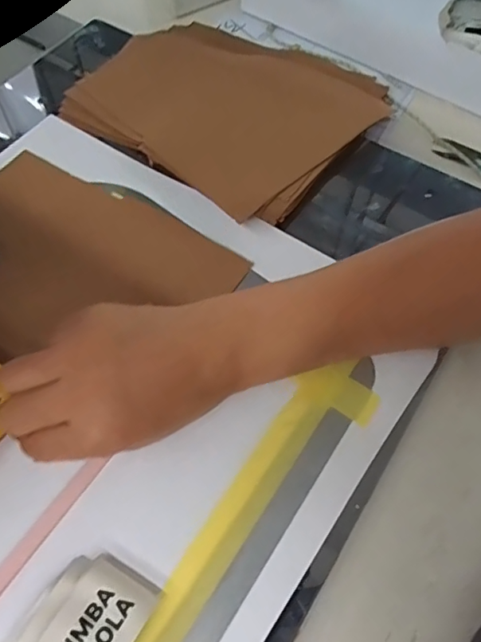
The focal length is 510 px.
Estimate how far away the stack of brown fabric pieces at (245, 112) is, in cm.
46.9
